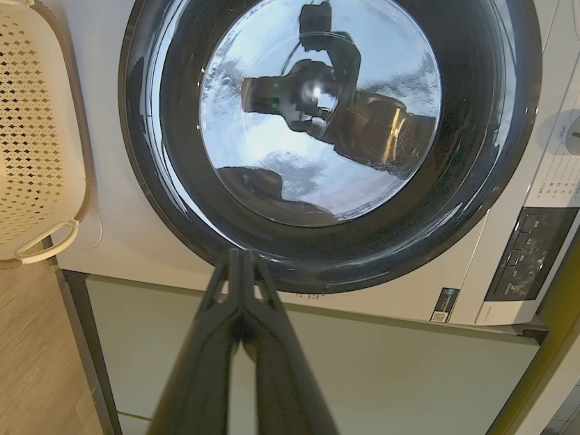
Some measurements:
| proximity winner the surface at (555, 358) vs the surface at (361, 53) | The surface at (361, 53). |
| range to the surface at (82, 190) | 19.0 in. |
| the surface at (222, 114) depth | 18.3 in. |
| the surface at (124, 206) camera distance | 20.4 in. |
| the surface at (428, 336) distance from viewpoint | 21.9 in. |
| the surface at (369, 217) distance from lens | 19.3 in. |
